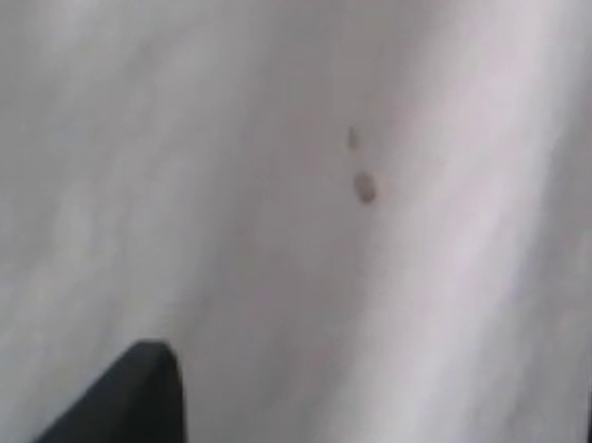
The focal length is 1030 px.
Depth estimate for the spot at (202,164), please. (Unit: mm) 168
Based on this photo, what's the distance between the spot at (19,177) and the spot at (51,80) in mm? 17
Checking: how far is the spot at (3,135) from my camera right now in mm? 176
Find out if the spot at (162,101) is farther than 97 mm from the camera yes
How far apart, point to point, are the spot at (347,418) and the spot at (162,101) in mm? 59
Give me the range from the camera to the spot at (19,177). (Unit: mm) 175
please estimate depth for the spot at (51,80)
(Unit: mm) 176
Give the depth of the spot at (347,418) relative to the camera. (Unit: mm) 155
